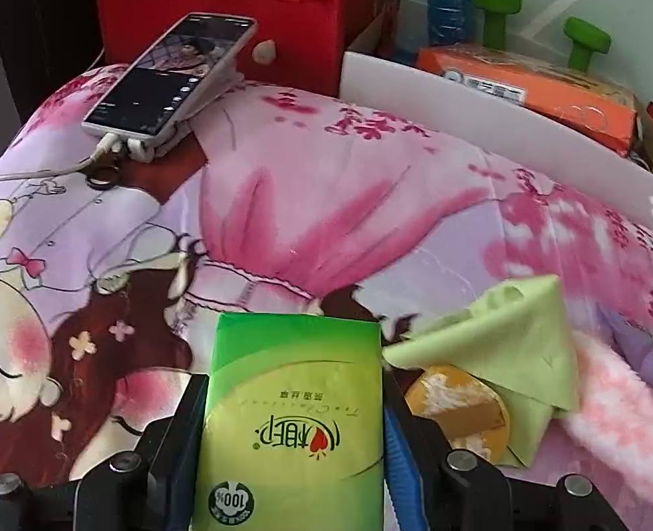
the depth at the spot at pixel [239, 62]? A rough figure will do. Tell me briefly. 367 mm from the camera.
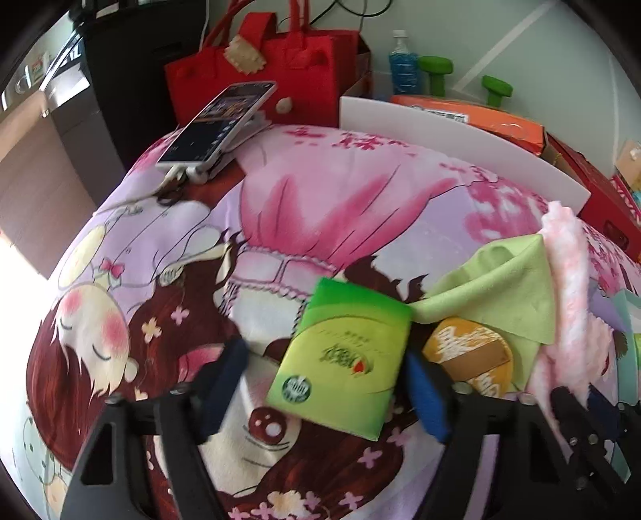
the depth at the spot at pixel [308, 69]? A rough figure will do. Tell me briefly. 230 mm from the camera.
